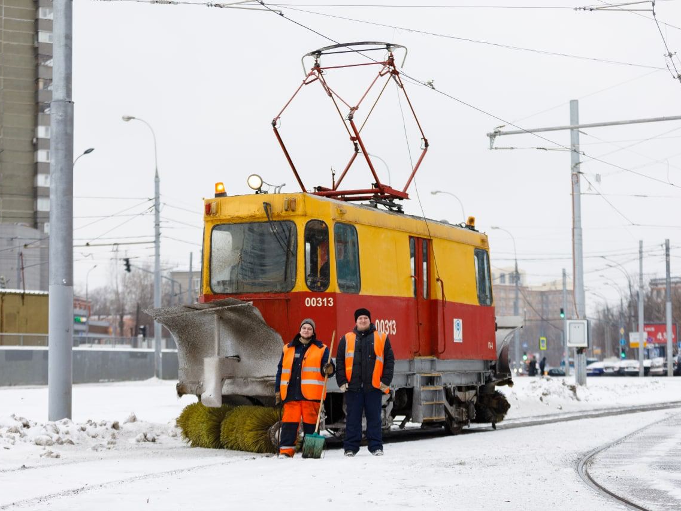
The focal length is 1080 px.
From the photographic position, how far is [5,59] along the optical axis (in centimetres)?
7817

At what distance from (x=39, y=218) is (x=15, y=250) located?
6.52 metres

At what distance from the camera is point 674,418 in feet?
71.5

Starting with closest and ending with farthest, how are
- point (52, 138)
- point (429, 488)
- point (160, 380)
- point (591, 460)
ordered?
1. point (429, 488)
2. point (591, 460)
3. point (52, 138)
4. point (160, 380)

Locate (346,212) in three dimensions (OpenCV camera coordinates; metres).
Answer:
(0.08, -0.58, 14.66)

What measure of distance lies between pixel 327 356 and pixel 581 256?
1816 centimetres

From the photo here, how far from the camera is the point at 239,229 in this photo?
48.3 ft

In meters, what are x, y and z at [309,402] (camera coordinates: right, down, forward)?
(-0.38, 1.80, 13.23)

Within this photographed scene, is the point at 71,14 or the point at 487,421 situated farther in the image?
the point at 487,421

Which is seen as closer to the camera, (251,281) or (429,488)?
(429,488)

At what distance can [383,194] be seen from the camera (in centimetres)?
1614

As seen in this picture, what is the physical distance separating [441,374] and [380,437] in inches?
154

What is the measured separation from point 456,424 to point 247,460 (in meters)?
6.25

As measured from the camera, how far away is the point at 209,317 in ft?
46.2

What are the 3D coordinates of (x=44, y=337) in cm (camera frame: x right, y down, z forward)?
(-1140, 316, 4174)

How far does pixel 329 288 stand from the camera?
14195mm

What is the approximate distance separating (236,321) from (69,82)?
425 centimetres

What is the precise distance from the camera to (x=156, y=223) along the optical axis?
4087 cm

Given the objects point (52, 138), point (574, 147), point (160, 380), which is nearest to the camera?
point (52, 138)

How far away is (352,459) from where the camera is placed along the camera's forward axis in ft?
41.5

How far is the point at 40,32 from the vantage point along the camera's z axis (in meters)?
78.2

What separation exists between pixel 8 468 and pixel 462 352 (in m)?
8.54

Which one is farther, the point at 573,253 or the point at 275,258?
the point at 573,253
